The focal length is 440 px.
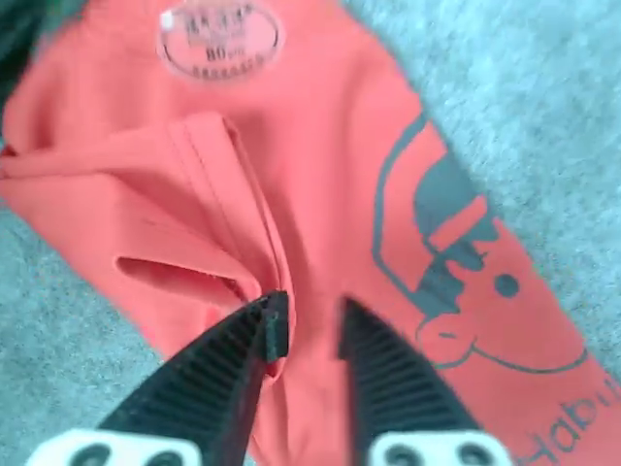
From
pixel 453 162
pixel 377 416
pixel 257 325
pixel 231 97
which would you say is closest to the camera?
pixel 377 416

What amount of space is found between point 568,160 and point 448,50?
0.07 m

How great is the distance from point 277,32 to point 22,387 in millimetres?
184

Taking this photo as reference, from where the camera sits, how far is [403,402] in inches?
3.45

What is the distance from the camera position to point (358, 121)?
15.9 cm

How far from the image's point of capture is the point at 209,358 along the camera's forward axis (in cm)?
9.9

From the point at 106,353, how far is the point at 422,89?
0.17 m

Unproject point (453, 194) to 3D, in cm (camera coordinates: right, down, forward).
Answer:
(5.4, -1.6, 17.6)

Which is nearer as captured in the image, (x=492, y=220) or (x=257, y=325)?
(x=257, y=325)

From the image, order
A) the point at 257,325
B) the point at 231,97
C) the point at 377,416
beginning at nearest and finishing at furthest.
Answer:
the point at 377,416 → the point at 257,325 → the point at 231,97

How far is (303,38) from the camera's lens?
0.502 ft

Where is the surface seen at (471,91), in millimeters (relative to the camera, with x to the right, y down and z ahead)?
(57, -53, 164)

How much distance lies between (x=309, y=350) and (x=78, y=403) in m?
0.11

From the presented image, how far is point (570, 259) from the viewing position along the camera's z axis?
18.9cm

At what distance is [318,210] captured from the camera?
0.523 ft

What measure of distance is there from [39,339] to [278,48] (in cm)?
15.5

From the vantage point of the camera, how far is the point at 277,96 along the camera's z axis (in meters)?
0.15

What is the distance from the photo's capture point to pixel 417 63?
160 mm

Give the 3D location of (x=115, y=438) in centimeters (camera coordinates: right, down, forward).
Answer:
(-3.4, 3.4, 7.3)

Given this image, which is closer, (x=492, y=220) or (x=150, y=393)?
(x=150, y=393)

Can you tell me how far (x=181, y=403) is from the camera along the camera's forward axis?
8.6 cm

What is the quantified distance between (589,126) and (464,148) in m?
0.05

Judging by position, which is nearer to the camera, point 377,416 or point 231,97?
point 377,416
